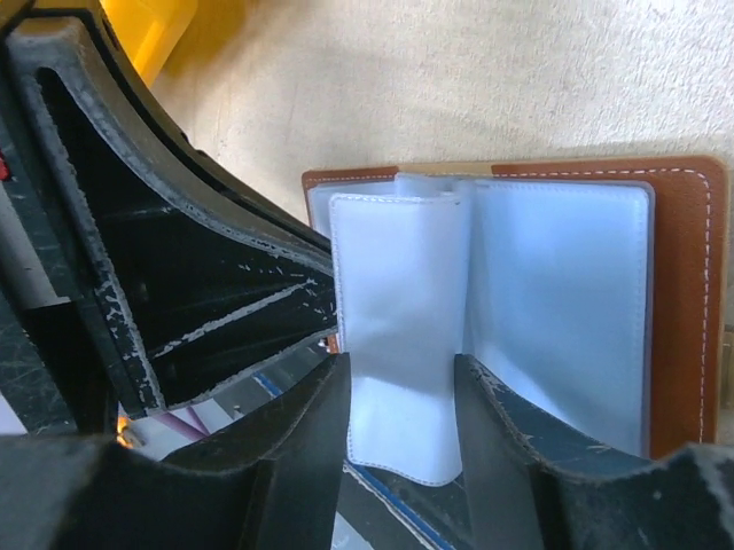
How far into the scene is pixel (426,363), counting from the camera? That's 14cm.
how far pixel (368,140) from pixel (352,40) Close to 3cm.
Let me know the depth of pixel (541,42). About 12cm.
Which has the lower depth value, pixel (265,70) or pixel (352,40)? pixel (352,40)
Estimate depth: pixel (100,500). The depth is 3cm.
Check whether the distance from the camera to pixel (30,407) is below 16cm. Yes or no? Yes
Report the depth value at pixel (368,140). I'd estimate 18cm.
